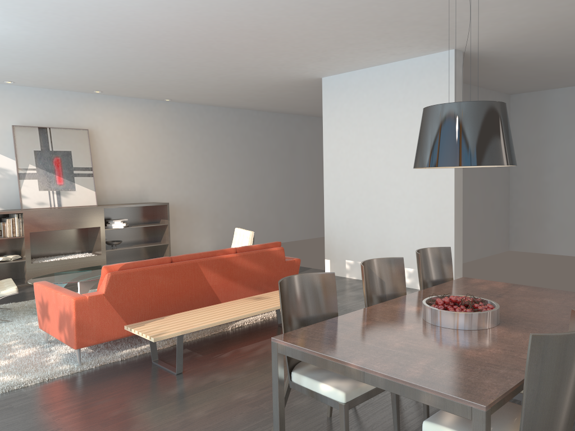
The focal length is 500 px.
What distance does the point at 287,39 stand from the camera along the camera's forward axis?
5.67 metres

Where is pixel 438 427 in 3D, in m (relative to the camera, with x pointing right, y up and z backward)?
(0.65, -0.94, -2.15)

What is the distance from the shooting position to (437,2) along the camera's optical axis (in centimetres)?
458

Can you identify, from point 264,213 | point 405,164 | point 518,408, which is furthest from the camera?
point 264,213

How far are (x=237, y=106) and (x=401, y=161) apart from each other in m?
5.00

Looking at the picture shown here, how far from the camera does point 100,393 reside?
368cm

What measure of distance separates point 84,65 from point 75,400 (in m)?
4.76

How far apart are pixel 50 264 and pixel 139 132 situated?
3.03 meters

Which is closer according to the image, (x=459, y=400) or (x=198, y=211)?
(x=459, y=400)

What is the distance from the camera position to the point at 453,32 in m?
5.54

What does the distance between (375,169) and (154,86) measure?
3.94 meters

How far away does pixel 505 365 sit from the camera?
2199mm

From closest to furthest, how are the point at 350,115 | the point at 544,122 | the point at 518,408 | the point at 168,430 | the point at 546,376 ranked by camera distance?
the point at 546,376 < the point at 518,408 < the point at 168,430 < the point at 350,115 < the point at 544,122

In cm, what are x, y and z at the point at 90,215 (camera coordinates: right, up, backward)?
(-325, -7, -823)

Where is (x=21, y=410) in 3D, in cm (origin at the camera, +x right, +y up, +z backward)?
(-184, -137, -343)

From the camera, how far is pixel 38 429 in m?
3.17

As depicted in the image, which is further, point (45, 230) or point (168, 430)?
point (45, 230)

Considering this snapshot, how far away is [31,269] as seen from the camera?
25.0ft

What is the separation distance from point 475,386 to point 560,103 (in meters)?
8.97

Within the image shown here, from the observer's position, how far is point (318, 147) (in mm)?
13001

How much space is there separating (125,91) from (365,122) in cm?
432

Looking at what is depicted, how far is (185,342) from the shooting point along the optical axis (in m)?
4.82

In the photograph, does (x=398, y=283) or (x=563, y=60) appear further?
(x=563, y=60)
